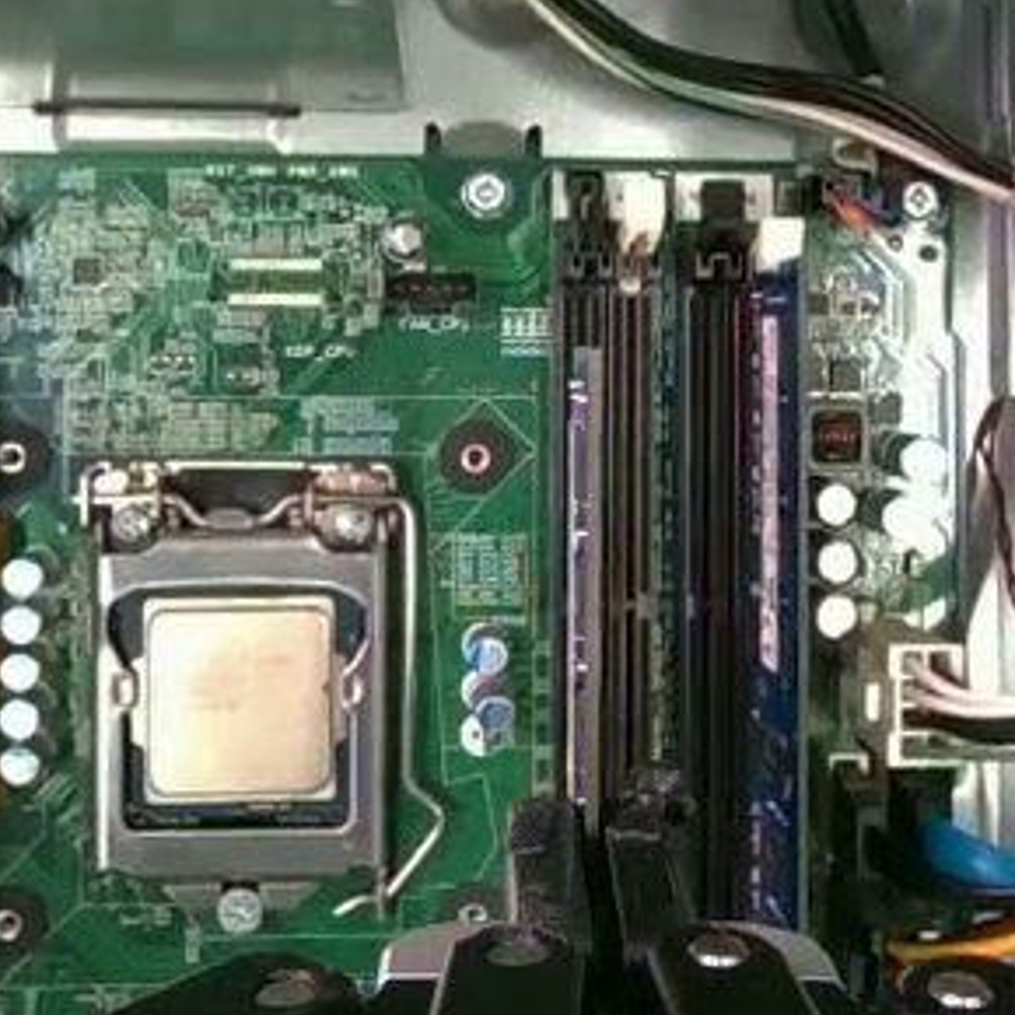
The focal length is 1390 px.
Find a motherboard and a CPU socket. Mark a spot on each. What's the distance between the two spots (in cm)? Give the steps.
Motherboard: pixel (71, 575), depth ≈ 22.2 cm
CPU socket: pixel (250, 575), depth ≈ 22.1 cm
Gap across the image ≈ 2.9 cm
Depth gap = 22.2 - 22.1 = 0.1 cm
Total distance = √(gap across the image² + depth gap²) = √(2.9² + 0.1²) = 2.9 cm
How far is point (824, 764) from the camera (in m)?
0.224
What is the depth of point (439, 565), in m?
0.228
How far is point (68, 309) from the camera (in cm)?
22.6
